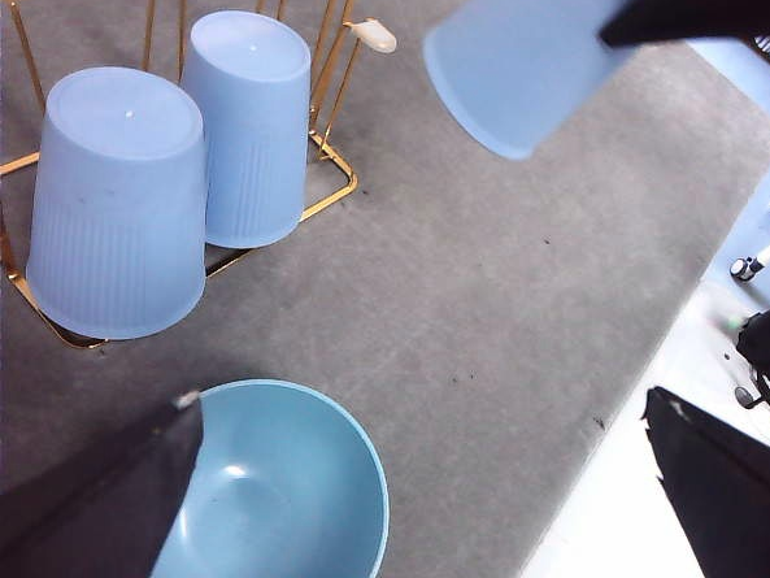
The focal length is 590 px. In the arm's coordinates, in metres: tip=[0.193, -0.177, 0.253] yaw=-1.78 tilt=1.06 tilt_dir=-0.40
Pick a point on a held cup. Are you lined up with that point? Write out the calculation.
Held cup: at (533, 52)
Spot straight below the gripper: below the picture
Gap right in the picture ≈ 0.016 m
Gap up in the picture ≈ 0.086 m
Picture right, in the arm's axes = (cos(yaw), sin(yaw)) = (cos(-1.78), sin(-1.78)) = (-0.208, -0.978)
Picture up, in the arm's axes = (-sin(yaw), cos(yaw)) = (0.978, -0.208)
Move = gap right × picture right + gap up × picture up = 0.016 × (-0.208, -0.978) + 0.086 × (0.978, -0.208) = (0.081, -0.034) m
New position = tip + move = (0.193, -0.177) + (0.081, -0.034) = (0.274, -0.211) m
Length of the move = √(0.081² + (-0.034)²) = 0.088 m
Lined up (within 0.02 m)? 0.088 ≥ 0.02, so no
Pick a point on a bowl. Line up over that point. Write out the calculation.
Bowl: at (279, 487)
Spot straight below the gripper: below the picture
Gap right in the picture ≈ -0.009 m
Gap up in the picture ≈ 0.052 m
Picture right, in the arm's axes = (cos(yaw), sin(yaw)) = (cos(-1.78), sin(-1.78)) = (-0.208, -0.978)
Picture up, in the arm's axes = (-sin(yaw), cos(yaw)) = (0.978, -0.208)
Move = gap right × picture right + gap up × picture up = -0.009 × (-0.208, -0.978) + 0.052 × (0.978, -0.208) = (0.053, -0.002) m
New position = tip + move = (0.193, -0.177) + (0.053, -0.002) = (0.246, -0.179) m
Length of the move = √(0.053² + (-0.002)²) = 0.053 m
Already lined up (within 0.02 m)? 0.053 ≥ 0.02, so no
